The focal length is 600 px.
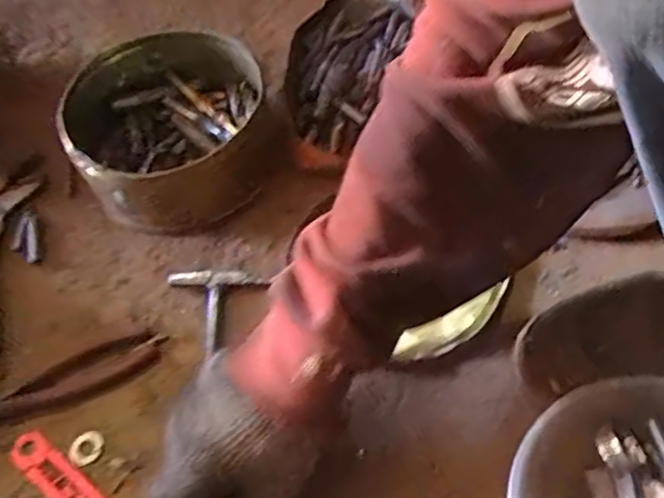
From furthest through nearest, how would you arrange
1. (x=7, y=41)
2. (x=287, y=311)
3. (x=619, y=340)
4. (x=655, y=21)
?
(x=7, y=41), (x=619, y=340), (x=287, y=311), (x=655, y=21)

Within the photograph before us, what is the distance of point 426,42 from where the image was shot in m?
0.332

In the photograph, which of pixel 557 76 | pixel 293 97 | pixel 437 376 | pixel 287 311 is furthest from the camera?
pixel 293 97

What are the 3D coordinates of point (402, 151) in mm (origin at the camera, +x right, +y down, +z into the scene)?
(39, -54, 332)

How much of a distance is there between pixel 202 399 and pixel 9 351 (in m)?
0.228

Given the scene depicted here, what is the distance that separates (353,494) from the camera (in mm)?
424

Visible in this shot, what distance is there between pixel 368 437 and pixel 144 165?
12.81 inches

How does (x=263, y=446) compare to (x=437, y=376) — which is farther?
(x=437, y=376)

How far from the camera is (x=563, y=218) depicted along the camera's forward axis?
1.188ft

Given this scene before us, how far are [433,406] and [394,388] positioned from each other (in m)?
0.032

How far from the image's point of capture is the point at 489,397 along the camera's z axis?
0.454 m

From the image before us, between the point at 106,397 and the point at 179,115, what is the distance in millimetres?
277

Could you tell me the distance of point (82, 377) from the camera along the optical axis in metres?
0.469

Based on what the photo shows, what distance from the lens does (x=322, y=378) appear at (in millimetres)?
345

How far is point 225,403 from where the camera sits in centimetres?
35.1

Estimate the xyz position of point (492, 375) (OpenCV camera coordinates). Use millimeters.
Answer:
(124, 98, 462)

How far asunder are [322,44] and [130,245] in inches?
11.98

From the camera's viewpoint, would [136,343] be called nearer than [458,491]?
No

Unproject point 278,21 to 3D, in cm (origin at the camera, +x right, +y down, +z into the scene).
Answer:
(-6.7, -28.4, 74.7)

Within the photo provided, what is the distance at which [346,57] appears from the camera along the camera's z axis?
646 millimetres

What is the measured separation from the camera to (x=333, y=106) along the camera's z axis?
0.607 meters

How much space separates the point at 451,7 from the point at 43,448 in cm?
41.1

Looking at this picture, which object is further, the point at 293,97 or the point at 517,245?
the point at 293,97
